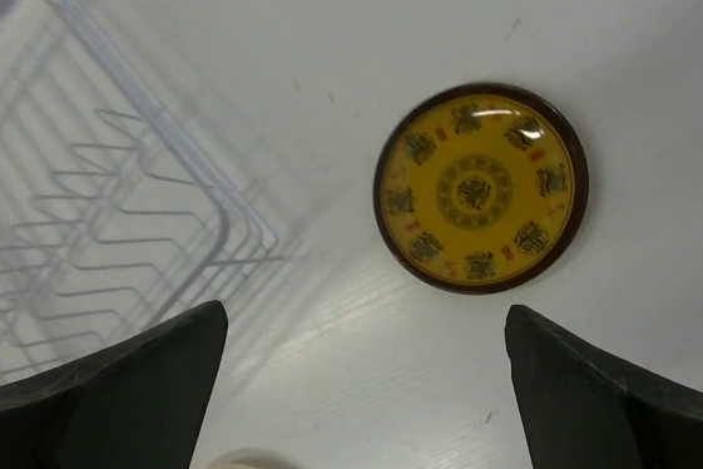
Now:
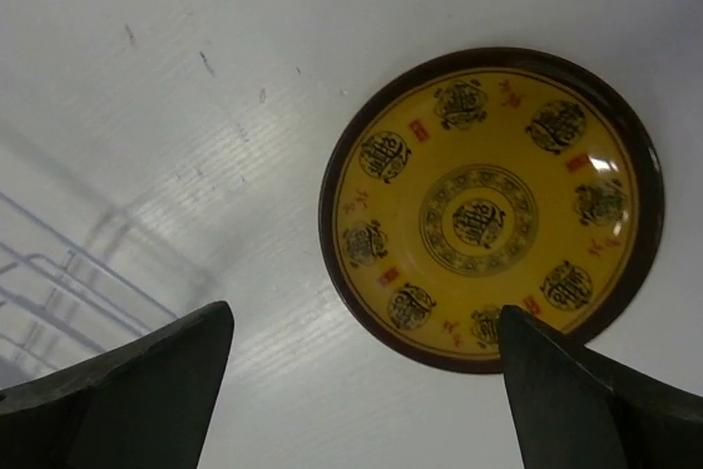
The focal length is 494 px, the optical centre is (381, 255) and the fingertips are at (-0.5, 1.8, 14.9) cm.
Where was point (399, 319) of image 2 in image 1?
[415, 253]
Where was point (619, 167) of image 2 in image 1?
[563, 158]
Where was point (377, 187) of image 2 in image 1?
[413, 166]
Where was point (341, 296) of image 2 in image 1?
[381, 234]
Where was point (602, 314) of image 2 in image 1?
[551, 254]
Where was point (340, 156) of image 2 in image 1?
[391, 142]
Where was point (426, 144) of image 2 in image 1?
[445, 142]
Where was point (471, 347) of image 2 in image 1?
[463, 278]
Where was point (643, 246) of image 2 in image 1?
[576, 210]
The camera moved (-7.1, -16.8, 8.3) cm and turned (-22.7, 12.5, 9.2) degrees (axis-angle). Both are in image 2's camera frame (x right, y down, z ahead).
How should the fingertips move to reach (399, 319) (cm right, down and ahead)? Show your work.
Same point in image 1: (415, 253)
Lens distortion: small
With the camera's turn undone = (415, 253) rotated by (22.7, -12.5, -9.2) degrees = (286, 48)
Shift in y = 48 - 319 = -271 px
Pixels from centre = 48 - 255 = -207 px
Depth = (focal length * move down - pixels from centre * move ahead) / shift = (494 * (-16.8) - (-207) * 8.3) / (-271) = (-8299.2 - (-1718.1)) / (-271) = -6581.1 / (-271) = 24.3 cm
Right of the camera = (x - centre x) * depth / focal length = (399 - 381) * 24.3 / 494 = 0.9 cm
Down from the camera = (y - centre y) * depth / focal length = (319 - 255) * 24.3 / 494 = 3.1 cm
From the fingertips = (right, down, depth) - fingertips = (0.9, 3.1, 24.3) - (-0.5, 1.8, 14.9) = (1.4, 1.3, 9.4) cm
Between the fingers? no
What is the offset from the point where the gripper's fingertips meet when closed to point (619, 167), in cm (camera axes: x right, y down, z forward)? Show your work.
Same point in image 1: (563, 158)
Lens distortion: small
With the camera's turn undone = (563, 158) rotated by (22.7, -12.5, -9.2) degrees = (432, -88)
Shift in y = -88 - 167 = -255 px
Pixels from centre = -88 - 255 = -343 px
Depth = (focal length * move down - pixels from centre * move ahead) / shift = (494 * (-16.8) - (-343) * 8.3) / (-255) = (-8299.2 - (-2846.9)) / (-255) = -5452.3 / (-255) = 21.4 cm
Right of the camera = (x - centre x) * depth / focal length = (619 - 381) * 21.4 / 494 = 10.3 cm
Down from the camera = (y - centre y) * depth / focal length = (167 - 255) * 21.4 / 494 = -3.8 cm
From the fingertips = (right, down, depth) - fingertips = (10.3, -3.8, 21.4) - (-0.5, 1.8, 14.9) = (10.8, -5.6, 6.5) cm
Between the fingers? no
